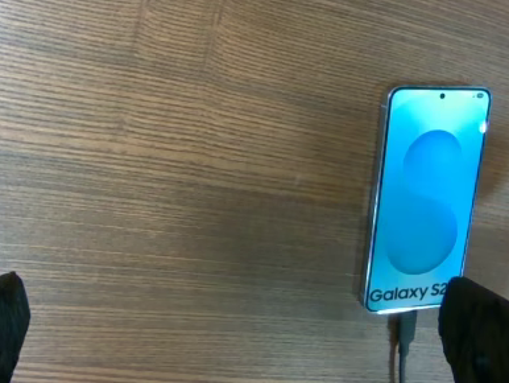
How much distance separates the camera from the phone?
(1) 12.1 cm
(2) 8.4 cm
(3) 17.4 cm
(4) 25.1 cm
(4) 25.1 cm
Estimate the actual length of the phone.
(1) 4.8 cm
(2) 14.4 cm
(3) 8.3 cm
(2) 14.4 cm
